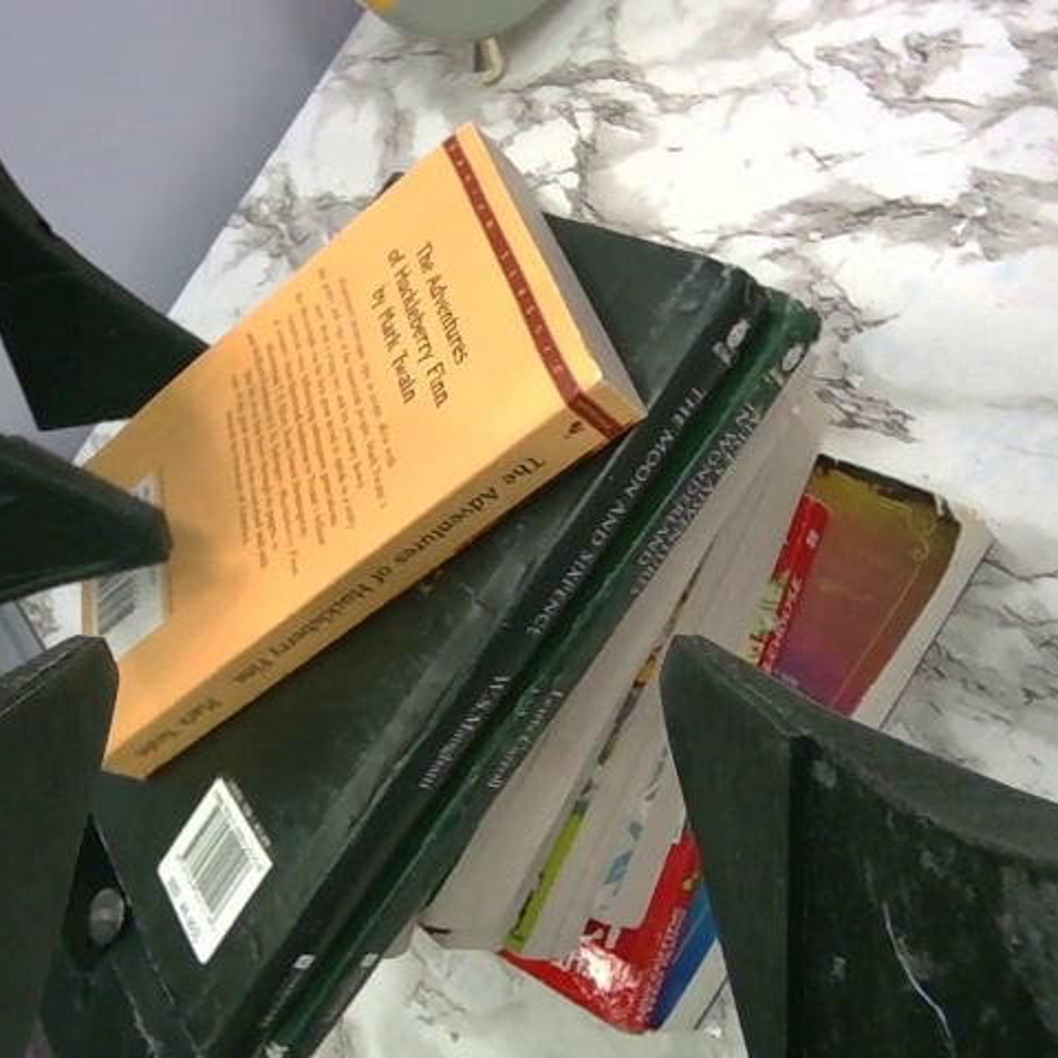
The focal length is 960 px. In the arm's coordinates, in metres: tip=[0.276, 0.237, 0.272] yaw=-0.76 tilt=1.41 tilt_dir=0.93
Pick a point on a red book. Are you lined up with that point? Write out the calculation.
Red book: at (609, 975)
Where the gripper would land if lowered straight down: (832, 867)
Offset right in the picture ≈ -0.066 m
Offset up in the picture ≈ -0.034 m
Picture right, in the arm's axes = (cos(yaw), sin(yaw)) = (cos(-0.76), sin(-0.76)) = (0.725, -0.689)
Picture up, in the arm's axes = (-sin(yaw), cos(yaw)) = (0.689, 0.725)
Move = offset right × picture right + offset up × picture up = -0.066 × (0.725, -0.689) + (-0.034) × (0.689, 0.725) = (-0.071, 0.021) m
New position = tip + move = (0.276, 0.237) + (-0.071, 0.021) = (0.205, 0.258) m
Distance to move = √((-0.071)² + 0.021²) = 0.074 m
Lined up (within 0.02 m)? 0.074 ≥ 0.02, so no
